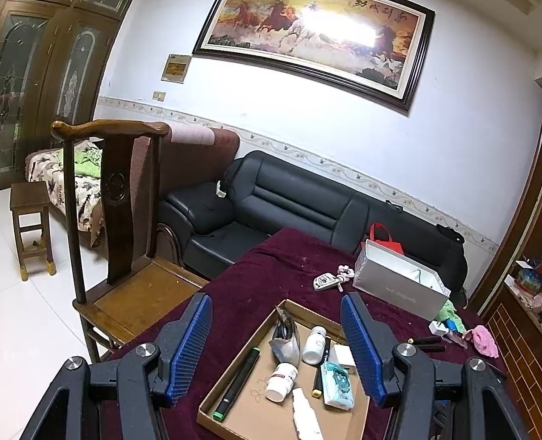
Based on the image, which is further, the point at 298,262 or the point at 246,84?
the point at 246,84

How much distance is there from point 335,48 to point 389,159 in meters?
0.942

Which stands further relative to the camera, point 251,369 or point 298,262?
point 298,262

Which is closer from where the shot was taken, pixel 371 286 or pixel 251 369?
pixel 251 369

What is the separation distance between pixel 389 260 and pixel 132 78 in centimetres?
290.2

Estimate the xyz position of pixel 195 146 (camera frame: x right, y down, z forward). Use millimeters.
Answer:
(-456, -445, 1494)

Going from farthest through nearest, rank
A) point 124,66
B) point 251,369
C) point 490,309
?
point 124,66, point 490,309, point 251,369

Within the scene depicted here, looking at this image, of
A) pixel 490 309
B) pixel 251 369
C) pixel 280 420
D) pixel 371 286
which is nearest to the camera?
pixel 280 420

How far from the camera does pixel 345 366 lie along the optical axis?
379 millimetres

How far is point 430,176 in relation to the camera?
1632 mm

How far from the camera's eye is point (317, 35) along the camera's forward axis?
163.2 cm

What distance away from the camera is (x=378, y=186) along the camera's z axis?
5.847 ft

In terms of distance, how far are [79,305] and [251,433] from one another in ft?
2.092

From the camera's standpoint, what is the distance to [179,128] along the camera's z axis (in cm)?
131.9

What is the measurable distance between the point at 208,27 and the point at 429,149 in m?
2.131

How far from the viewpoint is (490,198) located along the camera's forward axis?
1.484m

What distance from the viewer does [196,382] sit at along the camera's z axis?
0.290 metres

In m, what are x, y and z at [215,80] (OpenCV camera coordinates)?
(-0.475, -1.202, 1.973)

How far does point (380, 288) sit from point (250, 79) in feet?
6.108

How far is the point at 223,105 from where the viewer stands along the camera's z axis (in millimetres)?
2008

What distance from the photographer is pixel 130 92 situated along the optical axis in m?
2.276

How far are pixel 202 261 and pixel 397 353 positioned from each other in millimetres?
1362

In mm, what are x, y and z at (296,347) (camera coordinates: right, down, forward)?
(38, 193, 363)
